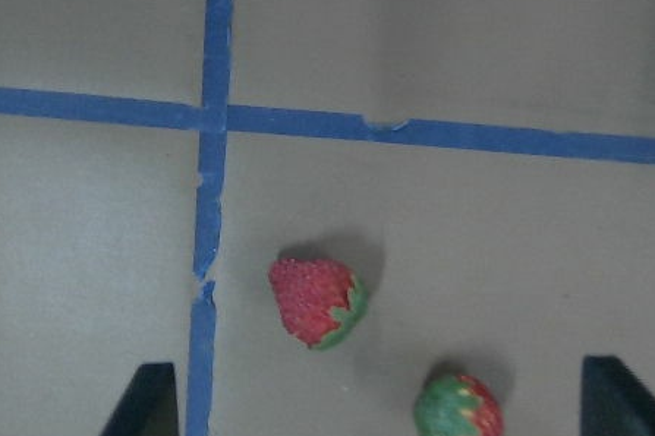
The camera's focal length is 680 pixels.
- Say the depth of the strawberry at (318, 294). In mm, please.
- Depth: 234 mm.
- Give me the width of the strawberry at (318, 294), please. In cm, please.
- The strawberry at (318, 294): about 3.0 cm.
